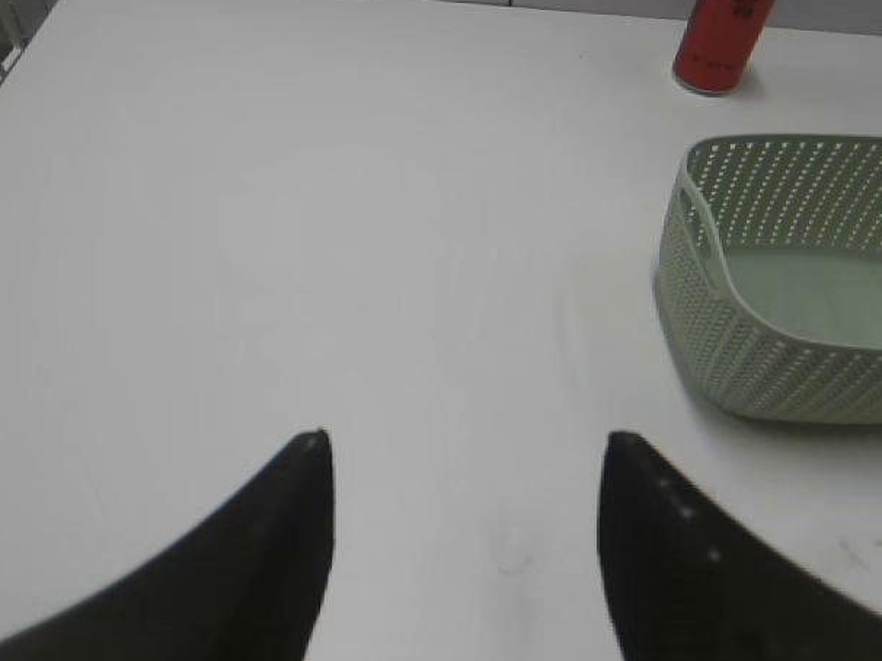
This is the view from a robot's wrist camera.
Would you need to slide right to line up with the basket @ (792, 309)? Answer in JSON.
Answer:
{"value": true}
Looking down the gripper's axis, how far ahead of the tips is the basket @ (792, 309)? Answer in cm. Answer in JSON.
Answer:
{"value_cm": 30.1}
